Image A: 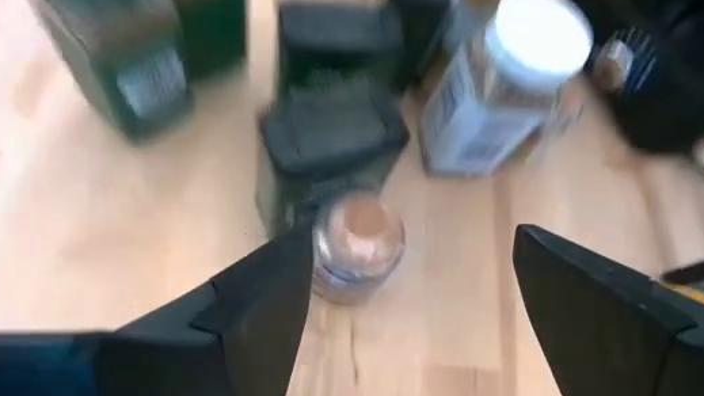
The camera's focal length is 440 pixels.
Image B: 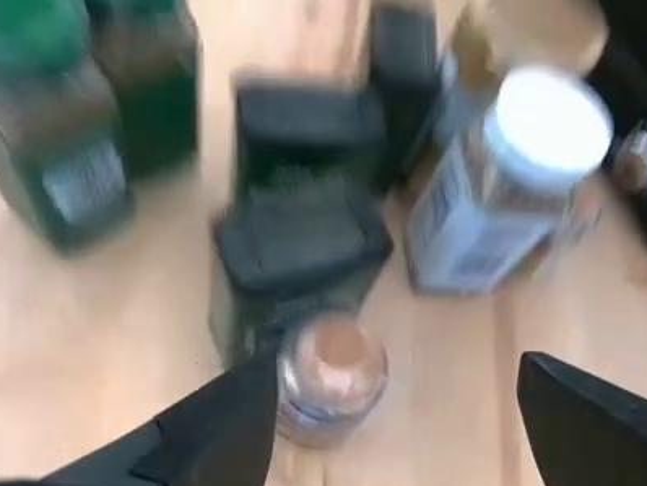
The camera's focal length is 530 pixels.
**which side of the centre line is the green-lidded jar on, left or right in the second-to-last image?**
left

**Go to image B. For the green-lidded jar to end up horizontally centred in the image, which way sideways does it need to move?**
right

